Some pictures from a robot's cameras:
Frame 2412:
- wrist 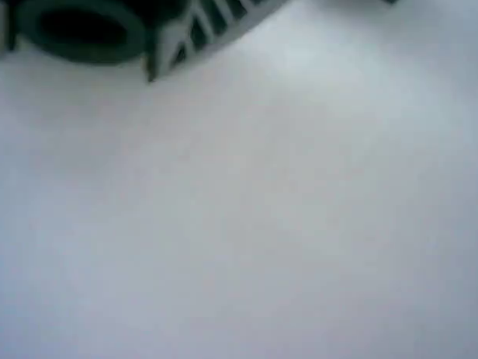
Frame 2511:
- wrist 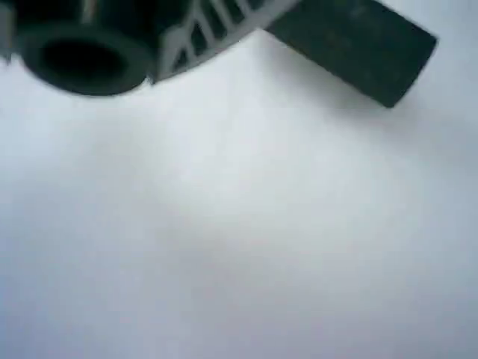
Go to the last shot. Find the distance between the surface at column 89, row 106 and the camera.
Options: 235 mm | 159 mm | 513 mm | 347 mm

159 mm

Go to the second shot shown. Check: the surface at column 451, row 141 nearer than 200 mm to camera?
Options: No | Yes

Yes

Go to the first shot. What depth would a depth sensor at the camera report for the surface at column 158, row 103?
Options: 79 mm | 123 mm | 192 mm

123 mm

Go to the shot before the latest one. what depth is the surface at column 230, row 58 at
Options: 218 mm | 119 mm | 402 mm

119 mm

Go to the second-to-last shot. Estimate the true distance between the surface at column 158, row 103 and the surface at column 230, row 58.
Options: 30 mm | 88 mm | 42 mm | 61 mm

30 mm

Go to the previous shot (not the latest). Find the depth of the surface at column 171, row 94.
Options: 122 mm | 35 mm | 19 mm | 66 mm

122 mm

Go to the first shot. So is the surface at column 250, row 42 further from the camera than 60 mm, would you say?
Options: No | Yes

Yes

